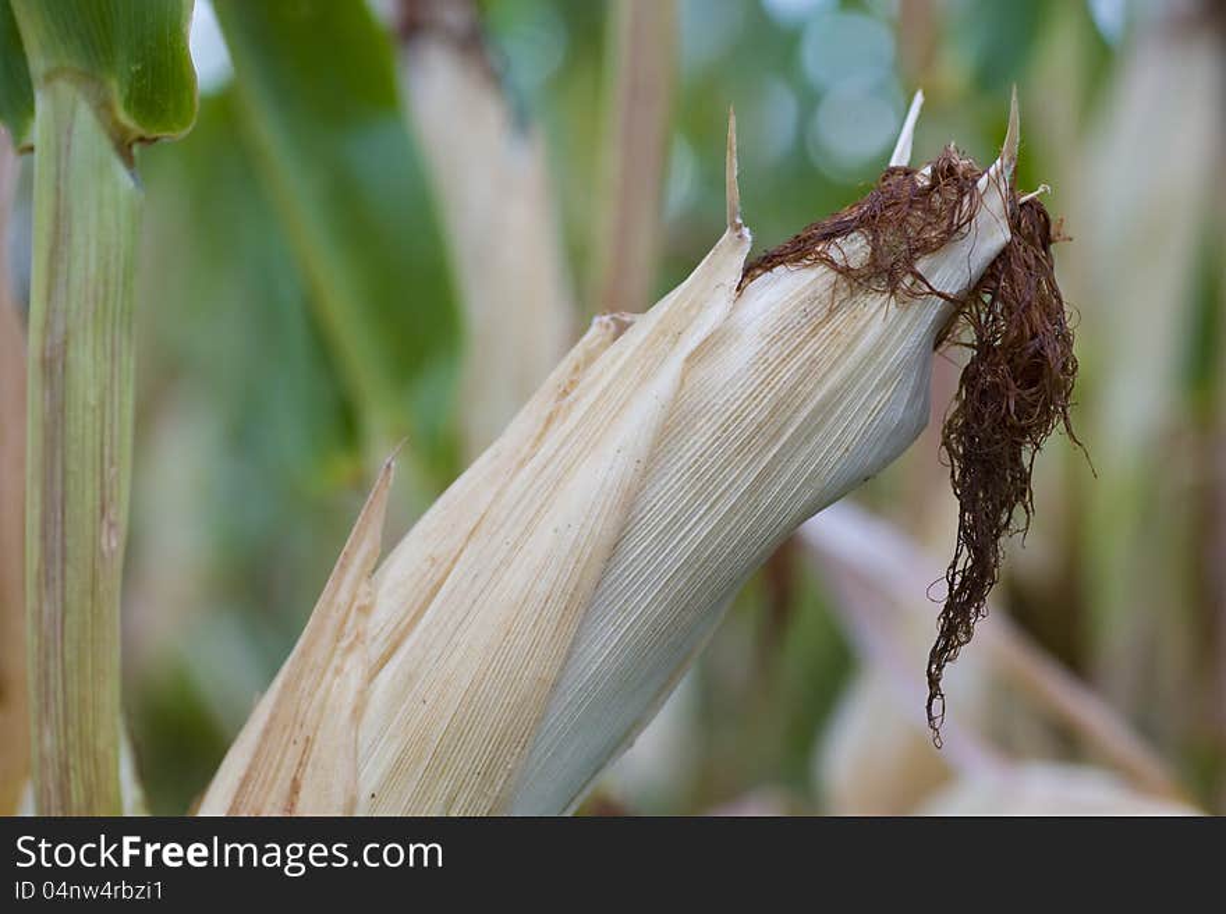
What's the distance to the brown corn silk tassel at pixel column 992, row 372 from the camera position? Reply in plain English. It's 37.5 cm away.
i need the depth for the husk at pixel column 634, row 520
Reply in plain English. About 35.0 cm from the camera.
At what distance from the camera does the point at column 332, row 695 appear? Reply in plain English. 35.8 cm from the camera.
